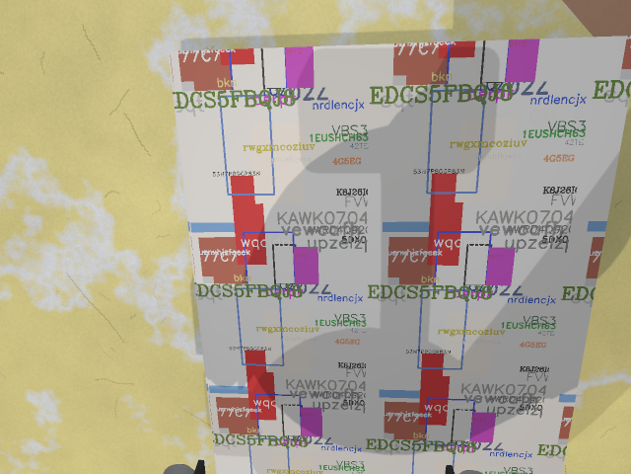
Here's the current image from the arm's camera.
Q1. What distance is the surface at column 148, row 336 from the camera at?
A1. 16.5cm

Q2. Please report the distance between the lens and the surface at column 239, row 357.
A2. 15.2cm

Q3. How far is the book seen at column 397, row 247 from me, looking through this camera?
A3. 13.6cm

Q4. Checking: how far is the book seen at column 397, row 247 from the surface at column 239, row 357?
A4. 6.5cm

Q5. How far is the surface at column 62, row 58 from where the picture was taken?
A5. 13.7cm

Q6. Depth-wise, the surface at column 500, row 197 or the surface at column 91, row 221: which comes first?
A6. The surface at column 500, row 197

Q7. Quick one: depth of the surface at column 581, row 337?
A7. 14.1cm

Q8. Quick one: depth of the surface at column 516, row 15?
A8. 12.5cm

